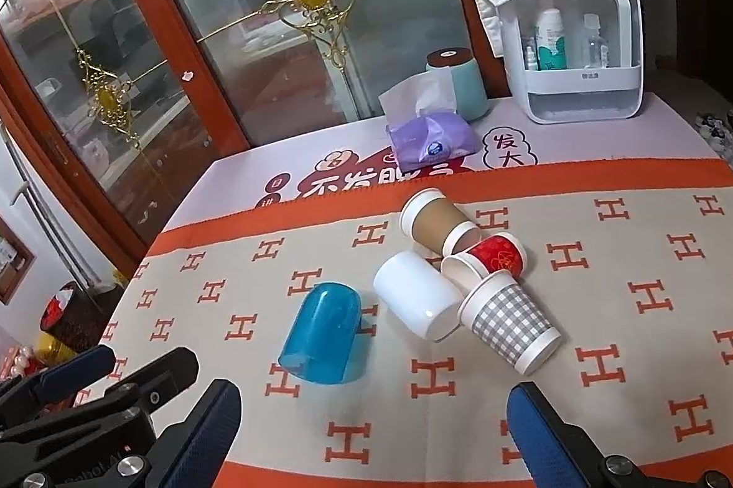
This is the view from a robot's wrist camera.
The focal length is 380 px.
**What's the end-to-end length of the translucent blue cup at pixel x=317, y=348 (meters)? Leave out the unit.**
0.116

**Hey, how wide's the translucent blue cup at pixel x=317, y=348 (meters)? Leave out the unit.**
0.070

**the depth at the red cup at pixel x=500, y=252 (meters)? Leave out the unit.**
0.395

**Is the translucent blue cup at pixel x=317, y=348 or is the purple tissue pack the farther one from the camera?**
purple tissue pack

